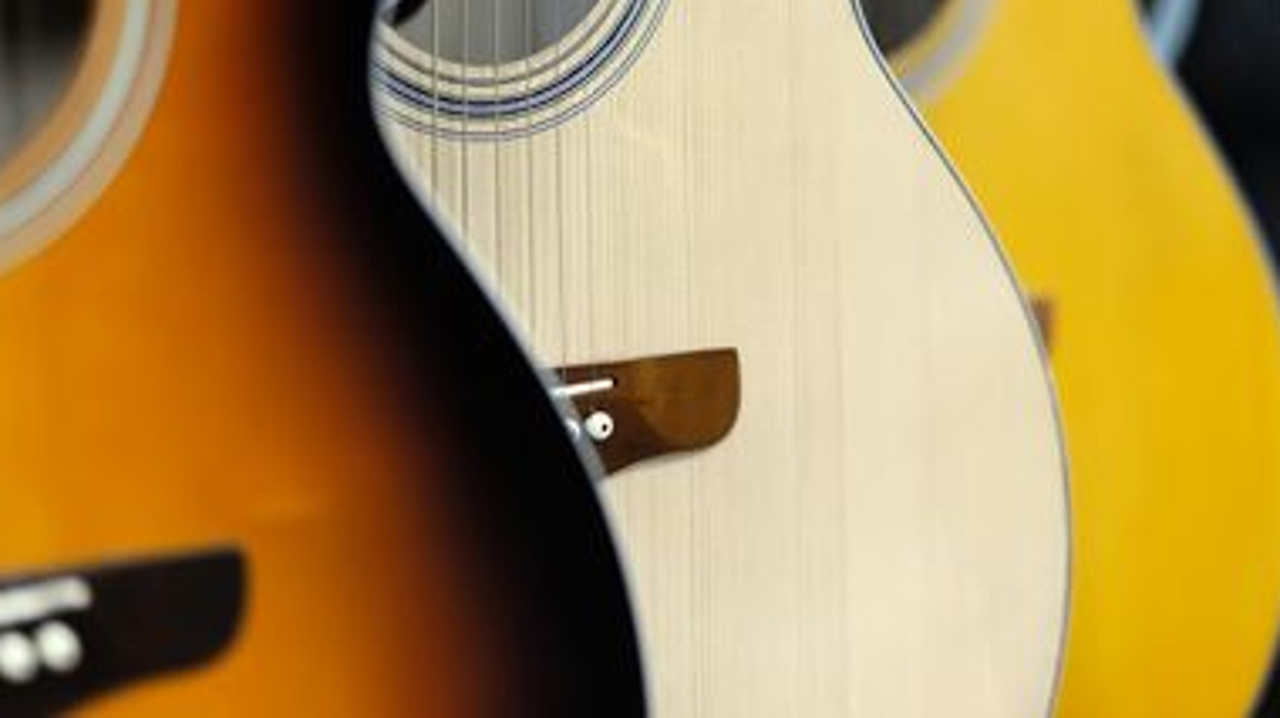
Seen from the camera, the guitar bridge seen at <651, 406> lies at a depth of 0.960 meters.
